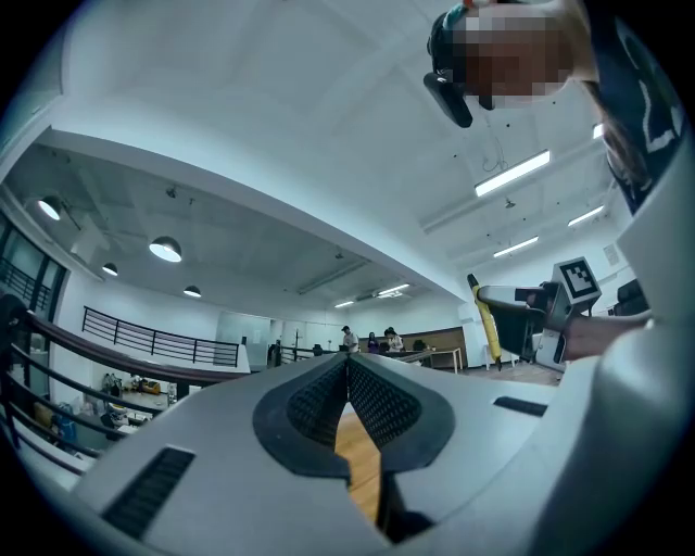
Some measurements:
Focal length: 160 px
depth of the yellow knife at 487,320:
0.21 m
farther of the spot at pixel 391,268 and the spot at pixel 462,280:
The spot at pixel 462,280
the spot at pixel 462,280 → the yellow knife at 487,320 length:
5.46 m
